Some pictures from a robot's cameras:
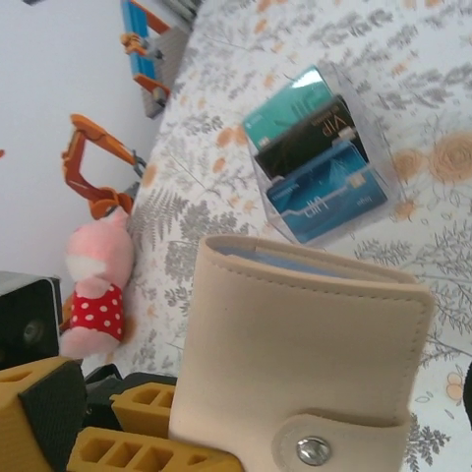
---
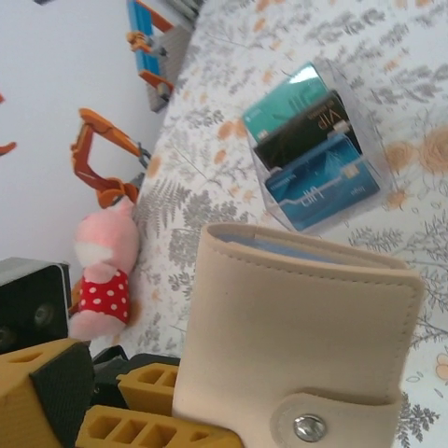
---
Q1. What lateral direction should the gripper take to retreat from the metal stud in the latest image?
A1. Left

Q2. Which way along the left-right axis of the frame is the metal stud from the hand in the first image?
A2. Right

